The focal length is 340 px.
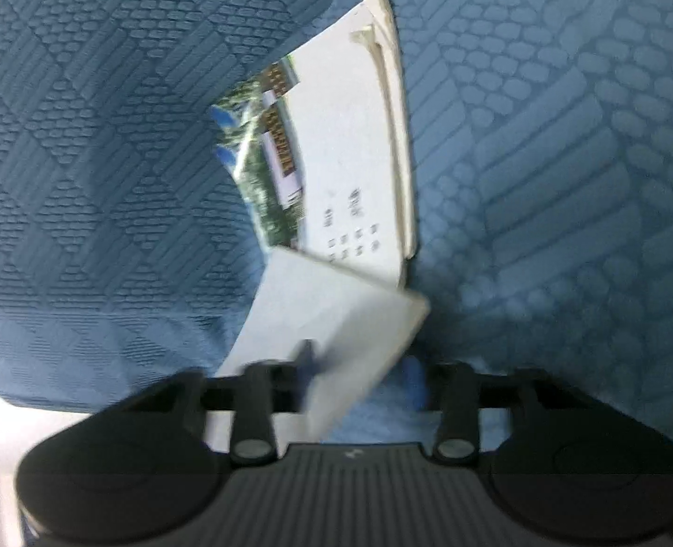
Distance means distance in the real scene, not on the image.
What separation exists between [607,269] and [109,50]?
0.345 m

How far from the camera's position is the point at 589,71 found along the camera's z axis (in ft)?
0.271

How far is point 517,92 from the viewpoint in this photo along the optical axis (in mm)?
111

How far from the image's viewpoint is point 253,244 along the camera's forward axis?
355 mm

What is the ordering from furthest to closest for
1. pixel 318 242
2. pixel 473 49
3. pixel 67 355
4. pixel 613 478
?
pixel 67 355, pixel 318 242, pixel 473 49, pixel 613 478

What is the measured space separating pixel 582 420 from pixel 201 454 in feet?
0.243

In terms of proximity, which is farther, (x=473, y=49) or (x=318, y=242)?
(x=318, y=242)

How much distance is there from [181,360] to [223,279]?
243mm

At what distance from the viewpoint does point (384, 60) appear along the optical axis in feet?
0.568

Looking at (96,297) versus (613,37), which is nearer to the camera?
(613,37)

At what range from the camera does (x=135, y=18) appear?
0.187 meters

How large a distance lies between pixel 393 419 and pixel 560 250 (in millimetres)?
134

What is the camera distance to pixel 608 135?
82 millimetres

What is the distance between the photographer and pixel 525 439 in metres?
0.052

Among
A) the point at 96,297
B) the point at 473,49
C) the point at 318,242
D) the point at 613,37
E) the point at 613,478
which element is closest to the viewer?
the point at 613,478

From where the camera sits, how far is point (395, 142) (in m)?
0.171

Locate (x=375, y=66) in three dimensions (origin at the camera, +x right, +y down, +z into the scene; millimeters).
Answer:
(22, -122, 178)

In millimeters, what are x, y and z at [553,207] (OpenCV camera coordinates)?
(77, -23, 105)

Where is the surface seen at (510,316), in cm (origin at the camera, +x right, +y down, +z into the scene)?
(6.9, 1.7, 12.5)

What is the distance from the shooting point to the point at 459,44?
0.428 ft

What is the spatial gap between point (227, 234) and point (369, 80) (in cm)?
22.1

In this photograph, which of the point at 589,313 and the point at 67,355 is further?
the point at 67,355

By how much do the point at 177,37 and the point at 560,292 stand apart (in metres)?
0.315
